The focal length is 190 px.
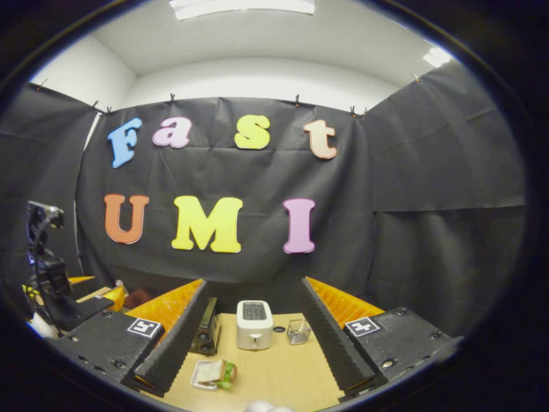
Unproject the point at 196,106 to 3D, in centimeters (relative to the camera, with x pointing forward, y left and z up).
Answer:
(89.1, 44.5, 69.7)

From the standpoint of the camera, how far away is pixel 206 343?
382 mm

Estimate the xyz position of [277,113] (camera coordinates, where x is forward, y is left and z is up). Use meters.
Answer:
(0.971, -0.035, 0.620)

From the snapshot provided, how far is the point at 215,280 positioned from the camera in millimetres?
811

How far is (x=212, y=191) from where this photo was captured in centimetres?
87.7

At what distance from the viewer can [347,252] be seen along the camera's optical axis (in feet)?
3.00

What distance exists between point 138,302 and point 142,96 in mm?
1572

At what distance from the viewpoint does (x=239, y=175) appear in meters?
0.90

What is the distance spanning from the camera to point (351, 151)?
0.97 meters

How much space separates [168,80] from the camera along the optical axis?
3.253 ft

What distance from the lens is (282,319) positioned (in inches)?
28.78

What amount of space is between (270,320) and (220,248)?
1.540ft

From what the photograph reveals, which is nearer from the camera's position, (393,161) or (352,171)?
(393,161)

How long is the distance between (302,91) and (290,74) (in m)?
0.26

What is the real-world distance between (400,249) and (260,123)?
103.7cm

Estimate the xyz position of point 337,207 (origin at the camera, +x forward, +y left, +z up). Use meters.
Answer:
(0.950, -0.337, -0.007)

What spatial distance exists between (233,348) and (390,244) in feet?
2.87

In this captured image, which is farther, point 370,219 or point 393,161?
point 370,219

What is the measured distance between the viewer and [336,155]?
967 mm

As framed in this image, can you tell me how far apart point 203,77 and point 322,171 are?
1.22 metres
